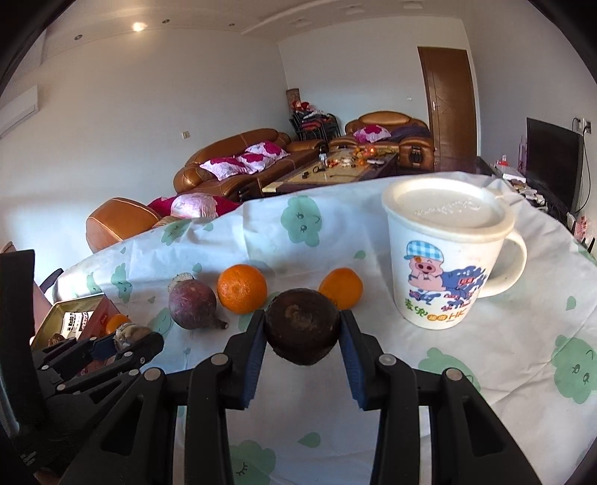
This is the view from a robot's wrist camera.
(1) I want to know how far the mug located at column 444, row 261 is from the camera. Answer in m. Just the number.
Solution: 0.113
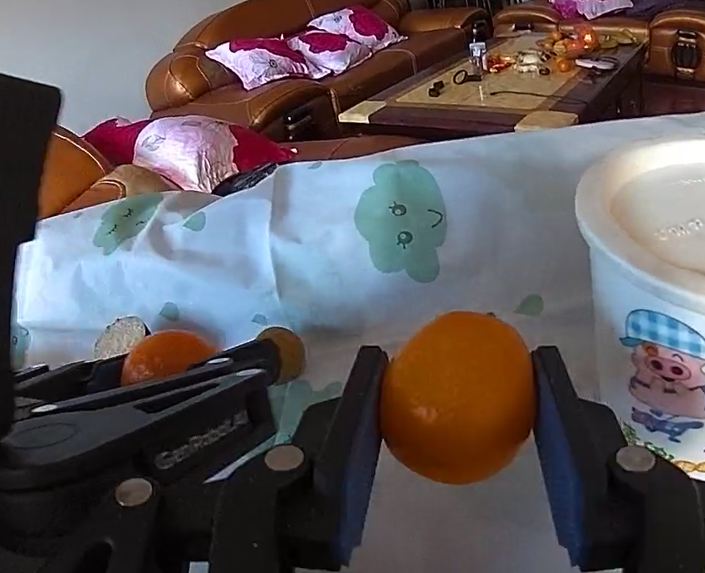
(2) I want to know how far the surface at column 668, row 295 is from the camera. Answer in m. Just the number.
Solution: 0.096
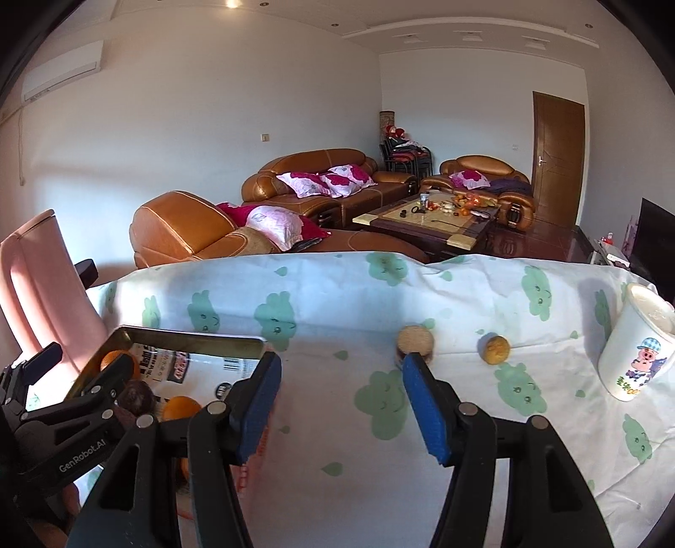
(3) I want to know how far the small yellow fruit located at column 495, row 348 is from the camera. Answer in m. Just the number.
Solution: 0.206
